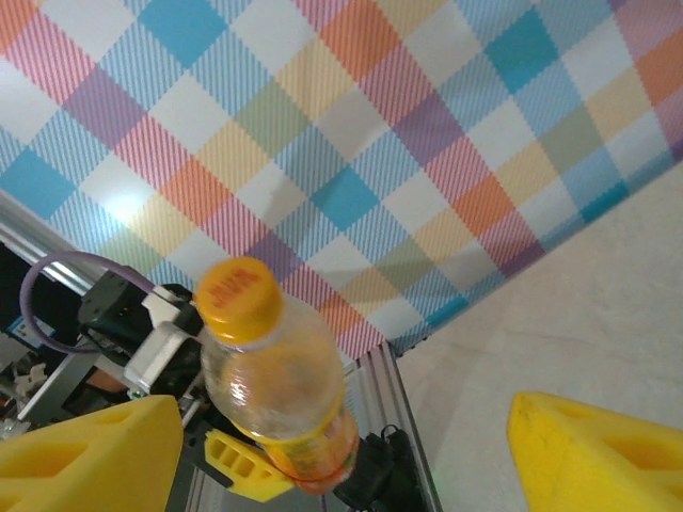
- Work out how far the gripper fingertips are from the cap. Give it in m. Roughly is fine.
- About 0.07m
